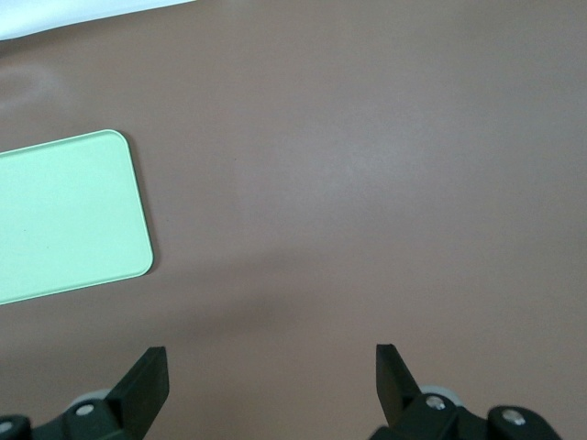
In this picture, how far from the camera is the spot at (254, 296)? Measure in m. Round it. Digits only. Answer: 0.64
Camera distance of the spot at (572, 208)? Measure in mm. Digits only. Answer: 609
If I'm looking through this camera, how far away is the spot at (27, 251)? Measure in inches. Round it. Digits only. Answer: 25
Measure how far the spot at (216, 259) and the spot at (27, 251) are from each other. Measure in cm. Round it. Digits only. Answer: 35
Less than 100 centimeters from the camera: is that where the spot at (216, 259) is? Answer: yes
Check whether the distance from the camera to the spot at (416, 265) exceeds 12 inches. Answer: yes
